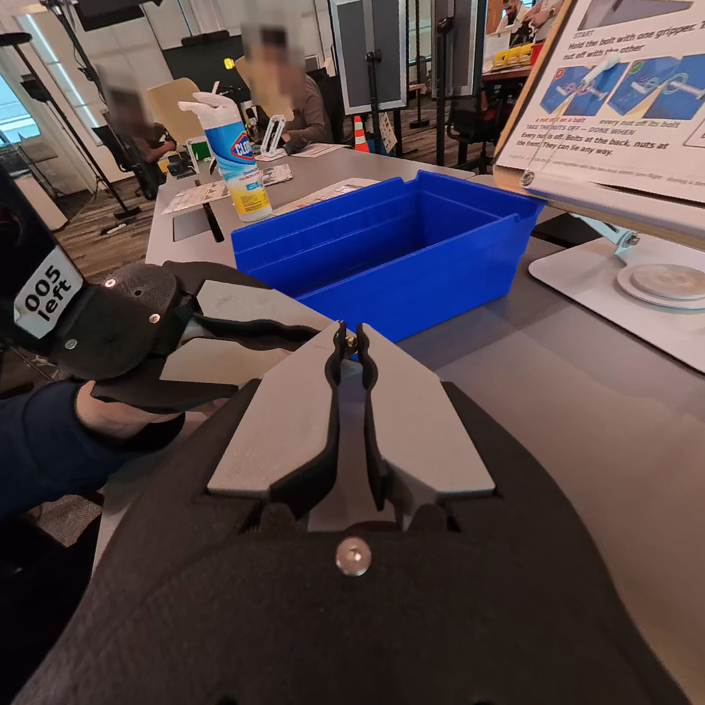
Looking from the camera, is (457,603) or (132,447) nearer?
(457,603)

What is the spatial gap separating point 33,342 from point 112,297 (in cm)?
4.0

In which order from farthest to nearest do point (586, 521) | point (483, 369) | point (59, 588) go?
point (59, 588) > point (483, 369) > point (586, 521)

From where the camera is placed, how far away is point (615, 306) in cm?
29.9

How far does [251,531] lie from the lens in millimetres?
59

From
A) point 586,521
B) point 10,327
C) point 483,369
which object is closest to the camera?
point 10,327

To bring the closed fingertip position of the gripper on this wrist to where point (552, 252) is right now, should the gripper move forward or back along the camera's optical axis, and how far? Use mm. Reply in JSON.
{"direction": "forward", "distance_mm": 243}

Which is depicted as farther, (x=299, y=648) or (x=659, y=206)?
(x=659, y=206)

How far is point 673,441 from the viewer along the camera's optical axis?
0.20 metres

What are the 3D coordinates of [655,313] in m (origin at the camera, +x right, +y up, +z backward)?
(0.290, 0.038, -0.283)

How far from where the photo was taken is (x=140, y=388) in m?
0.14

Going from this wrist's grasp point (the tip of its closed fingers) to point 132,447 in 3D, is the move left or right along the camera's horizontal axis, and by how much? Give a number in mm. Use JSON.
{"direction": "left", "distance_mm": 173}

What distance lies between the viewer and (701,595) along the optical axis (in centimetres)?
14.9

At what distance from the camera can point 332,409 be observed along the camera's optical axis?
3.32 inches

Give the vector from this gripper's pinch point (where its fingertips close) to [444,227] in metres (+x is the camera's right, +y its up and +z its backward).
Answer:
(0.128, 0.159, -0.255)

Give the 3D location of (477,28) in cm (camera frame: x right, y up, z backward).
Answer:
(30.4, 78.9, -72.1)

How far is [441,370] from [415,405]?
0.21 metres

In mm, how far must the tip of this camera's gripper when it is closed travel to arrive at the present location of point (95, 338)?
133

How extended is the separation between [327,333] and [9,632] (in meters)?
0.39

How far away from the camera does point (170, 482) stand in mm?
65

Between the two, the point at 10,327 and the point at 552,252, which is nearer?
the point at 10,327

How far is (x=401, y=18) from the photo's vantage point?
949 millimetres

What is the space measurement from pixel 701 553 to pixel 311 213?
17.18 inches

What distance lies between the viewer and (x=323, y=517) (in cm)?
20.8

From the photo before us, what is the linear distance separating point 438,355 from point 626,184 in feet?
0.62

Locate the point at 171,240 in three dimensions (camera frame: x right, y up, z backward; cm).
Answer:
(-44.8, 27.7, -73.2)

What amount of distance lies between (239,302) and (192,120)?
5.947 feet
